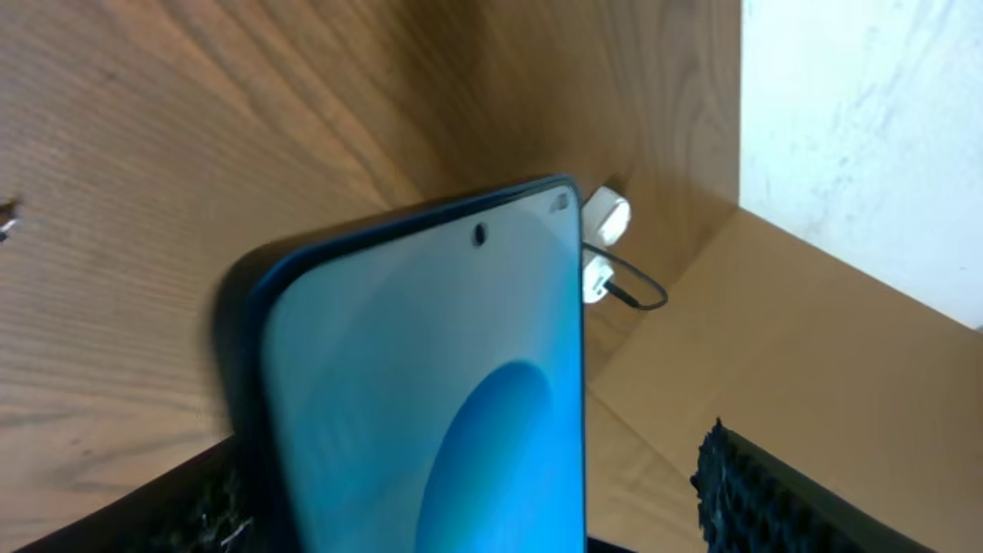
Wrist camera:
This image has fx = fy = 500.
### The distance from the gripper fingertips to the phone is what, in m?
0.04 m

